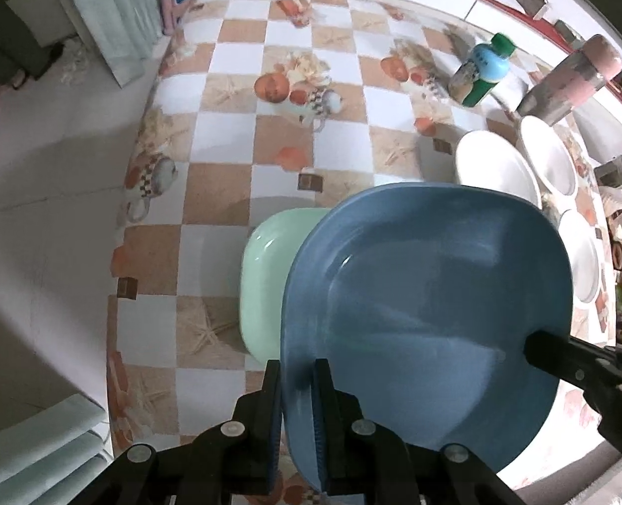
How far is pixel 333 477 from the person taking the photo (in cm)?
5.8

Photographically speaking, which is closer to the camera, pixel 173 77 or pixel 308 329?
pixel 308 329

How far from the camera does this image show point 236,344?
252 mm

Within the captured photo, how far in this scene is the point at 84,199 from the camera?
0.794 m

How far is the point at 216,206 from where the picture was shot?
27.6 cm

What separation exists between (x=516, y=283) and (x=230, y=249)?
22.6cm

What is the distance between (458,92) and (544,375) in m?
0.374

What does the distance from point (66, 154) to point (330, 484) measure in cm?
126.2

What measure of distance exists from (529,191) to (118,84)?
1.312 m

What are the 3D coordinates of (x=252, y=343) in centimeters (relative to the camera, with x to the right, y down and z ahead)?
(-4.7, 7.2, 23.2)

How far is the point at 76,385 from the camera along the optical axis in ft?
2.189

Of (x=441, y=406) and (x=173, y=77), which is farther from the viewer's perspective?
(x=173, y=77)

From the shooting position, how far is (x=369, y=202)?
11.3 centimetres

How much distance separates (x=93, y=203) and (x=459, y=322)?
1.035 meters

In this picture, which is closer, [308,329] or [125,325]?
[308,329]

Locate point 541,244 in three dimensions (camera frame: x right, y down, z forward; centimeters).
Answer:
(11.0, -0.8, 11.5)

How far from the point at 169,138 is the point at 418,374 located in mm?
308

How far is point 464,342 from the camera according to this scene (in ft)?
0.450

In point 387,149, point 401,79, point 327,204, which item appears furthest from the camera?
point 401,79

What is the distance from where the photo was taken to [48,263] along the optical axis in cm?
73.0

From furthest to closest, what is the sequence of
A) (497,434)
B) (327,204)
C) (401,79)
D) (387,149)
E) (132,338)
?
(401,79), (387,149), (327,204), (132,338), (497,434)

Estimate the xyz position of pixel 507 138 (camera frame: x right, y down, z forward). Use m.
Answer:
(0.289, -0.179, 0.361)

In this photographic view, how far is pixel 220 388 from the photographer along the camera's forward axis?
9.50 inches
